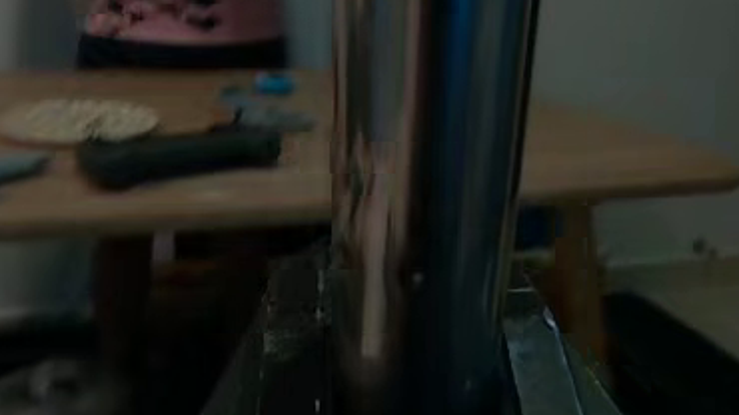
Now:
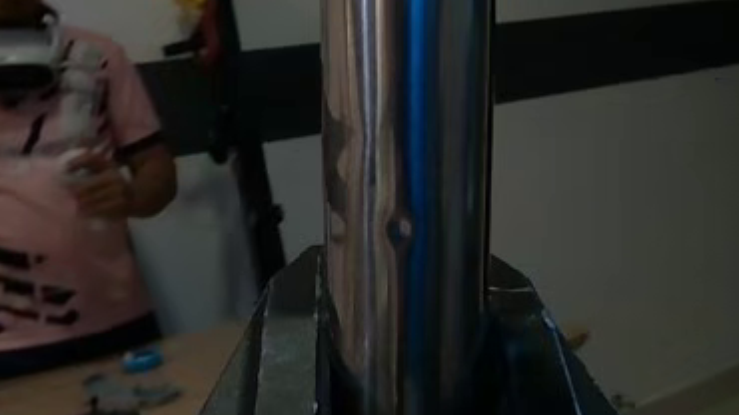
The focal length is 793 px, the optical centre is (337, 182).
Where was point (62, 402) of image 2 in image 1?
[197, 105]
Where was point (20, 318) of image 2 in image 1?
[162, 11]
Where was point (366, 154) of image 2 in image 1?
moved
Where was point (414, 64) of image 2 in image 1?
moved
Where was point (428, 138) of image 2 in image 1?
moved
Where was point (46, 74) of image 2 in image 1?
out of view
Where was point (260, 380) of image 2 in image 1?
on the gripper
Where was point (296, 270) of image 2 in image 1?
on the gripper
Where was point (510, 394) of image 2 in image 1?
on the gripper
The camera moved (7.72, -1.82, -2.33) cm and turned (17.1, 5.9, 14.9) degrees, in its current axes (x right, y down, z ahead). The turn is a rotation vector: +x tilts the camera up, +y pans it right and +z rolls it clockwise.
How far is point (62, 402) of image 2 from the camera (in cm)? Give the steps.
In image 1: (197, 105)
Lens distortion: small
Corrected for the turn = (197, 105) rotated by (-17.1, -5.9, -14.9) degrees = (123, 395)
Shift in x = 123 - 62 = 61 px
Pixels from centre = 123 - 337 = -214 px
Depth = (focal length * move right - pixels from centre * move ahead) / shift = (793 * 7.72 - (-214) * (-2.33)) / 61 = (6121.96 - 498.62) / 61 = 5623.34 / 61 = 92.2 cm
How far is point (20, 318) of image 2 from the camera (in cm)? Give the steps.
In image 1: (162, 11)
Lens distortion: small
Corrected for the turn = (162, 11) rotated by (-17.1, -5.9, -14.9) degrees = (69, 309)
Shift in x = 69 - 20 = 49 px
Pixels from centre = 69 - 337 = -268 px
Depth = (focal length * move right - pixels from centre * move ahead) / shift = (793 * 7.72 - (-268) * (-2.33)) / 49 = (6121.96 - 624.44) / 49 = 5497.52 / 49 = 112.2 cm
